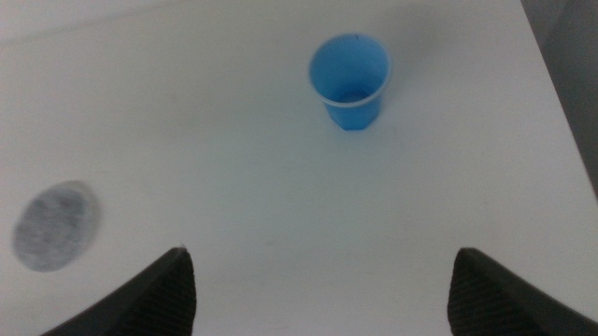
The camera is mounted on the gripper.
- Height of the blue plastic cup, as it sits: 7.6 cm
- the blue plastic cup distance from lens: 40.1 cm
